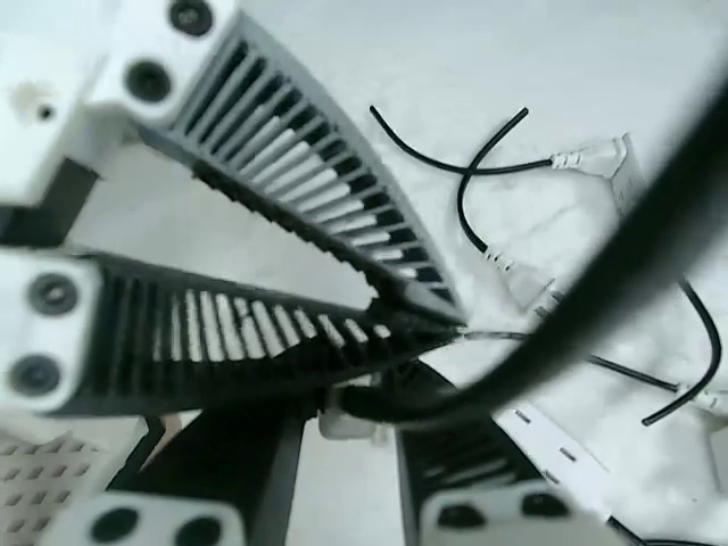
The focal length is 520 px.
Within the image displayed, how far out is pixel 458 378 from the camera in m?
0.244

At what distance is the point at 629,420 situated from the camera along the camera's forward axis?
0.235m

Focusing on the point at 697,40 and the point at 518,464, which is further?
the point at 697,40

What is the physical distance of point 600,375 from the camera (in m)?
0.247

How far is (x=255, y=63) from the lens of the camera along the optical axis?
2.67 inches

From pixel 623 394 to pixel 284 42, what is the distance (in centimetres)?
32.2

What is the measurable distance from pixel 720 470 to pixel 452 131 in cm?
23.2

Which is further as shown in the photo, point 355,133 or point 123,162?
point 123,162

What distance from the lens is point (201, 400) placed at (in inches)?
3.18

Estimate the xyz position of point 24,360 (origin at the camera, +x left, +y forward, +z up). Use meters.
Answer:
(0.039, 0.061, -0.011)

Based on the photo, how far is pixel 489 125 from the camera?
13.54 inches

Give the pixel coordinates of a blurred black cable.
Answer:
(615, 273)

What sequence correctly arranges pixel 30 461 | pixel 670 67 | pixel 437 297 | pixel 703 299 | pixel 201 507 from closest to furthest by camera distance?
pixel 201 507
pixel 437 297
pixel 30 461
pixel 703 299
pixel 670 67

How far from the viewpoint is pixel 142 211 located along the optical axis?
0.945 ft

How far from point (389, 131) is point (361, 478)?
0.210 m

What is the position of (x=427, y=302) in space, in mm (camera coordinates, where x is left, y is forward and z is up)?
(-14, 104, -7)

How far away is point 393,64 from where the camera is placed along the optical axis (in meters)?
0.378

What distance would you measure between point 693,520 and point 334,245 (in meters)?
0.213
